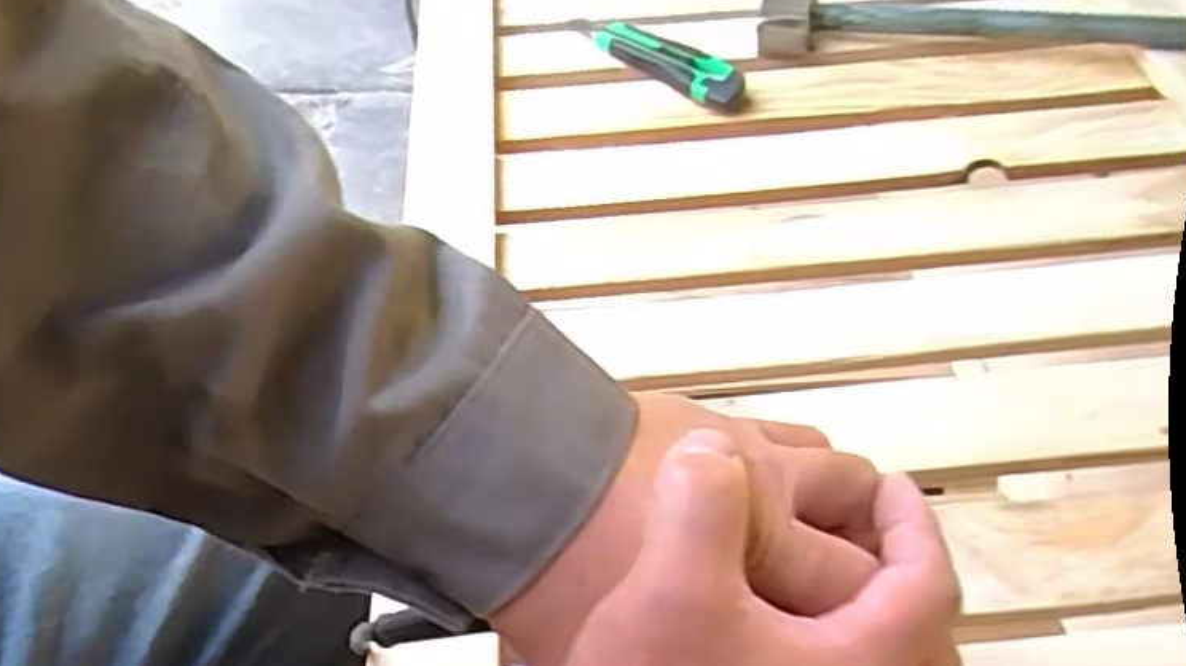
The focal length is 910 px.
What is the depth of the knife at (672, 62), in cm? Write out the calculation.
Edges: (577, 29), (747, 97)
True size across the line of sight: about 14.4 cm
Apparent size = sqrt((747 - 577)^2 + (97 - 29)^2) = 183 px
Distance from the camera = focal length * true size / apparent size = 910 * 14.4 / 183 = 71.6 cm
